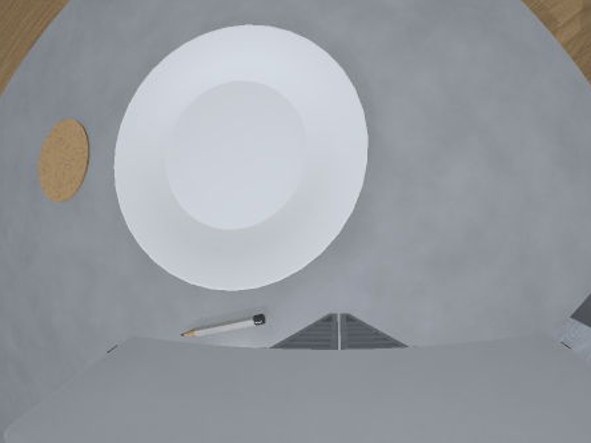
From the viewpoint of this photo, the spot at (431, 168) is 0.276 meters away.
The depth of the plate located at (241, 157) is 0.298 meters.
In this image, the depth of the coaster located at (64, 160) is roughly 0.335 meters.
Looking through the camera, the pencil located at (226, 326) is about 0.300 meters away.
The camera depth at the spot at (380, 224) is 0.284 meters.
From where the picture was taken, the spot at (187, 120) is about 0.306 meters away.
The spot at (510, 190) lies at roughly 0.264 meters from the camera.
